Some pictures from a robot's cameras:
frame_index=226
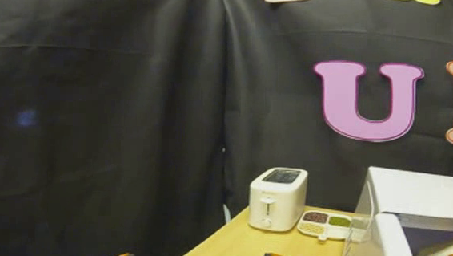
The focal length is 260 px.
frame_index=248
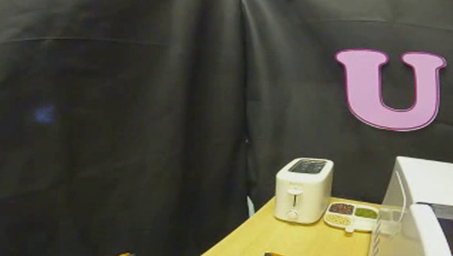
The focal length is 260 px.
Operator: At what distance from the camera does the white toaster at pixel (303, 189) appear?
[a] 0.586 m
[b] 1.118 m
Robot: a
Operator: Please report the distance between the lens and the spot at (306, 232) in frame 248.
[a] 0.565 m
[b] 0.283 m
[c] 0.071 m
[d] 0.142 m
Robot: a
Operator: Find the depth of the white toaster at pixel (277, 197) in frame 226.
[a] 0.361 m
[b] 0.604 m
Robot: b
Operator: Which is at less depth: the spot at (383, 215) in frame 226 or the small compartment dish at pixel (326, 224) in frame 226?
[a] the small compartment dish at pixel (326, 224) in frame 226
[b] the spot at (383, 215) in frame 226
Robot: b
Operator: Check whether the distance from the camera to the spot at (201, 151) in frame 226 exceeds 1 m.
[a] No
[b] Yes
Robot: a
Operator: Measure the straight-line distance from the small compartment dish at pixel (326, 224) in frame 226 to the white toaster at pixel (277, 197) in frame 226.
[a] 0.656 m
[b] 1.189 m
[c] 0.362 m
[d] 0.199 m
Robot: d
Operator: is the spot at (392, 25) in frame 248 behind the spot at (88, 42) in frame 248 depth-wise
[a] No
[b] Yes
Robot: b
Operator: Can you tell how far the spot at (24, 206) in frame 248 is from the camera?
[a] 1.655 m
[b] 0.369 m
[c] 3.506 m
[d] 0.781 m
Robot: b
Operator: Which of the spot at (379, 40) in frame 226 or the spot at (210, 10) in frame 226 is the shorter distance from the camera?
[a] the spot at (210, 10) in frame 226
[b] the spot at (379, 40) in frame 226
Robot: b
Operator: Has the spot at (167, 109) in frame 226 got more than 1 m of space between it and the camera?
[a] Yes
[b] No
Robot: b
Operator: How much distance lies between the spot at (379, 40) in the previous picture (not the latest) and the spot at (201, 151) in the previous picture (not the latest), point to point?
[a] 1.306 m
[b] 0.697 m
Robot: b
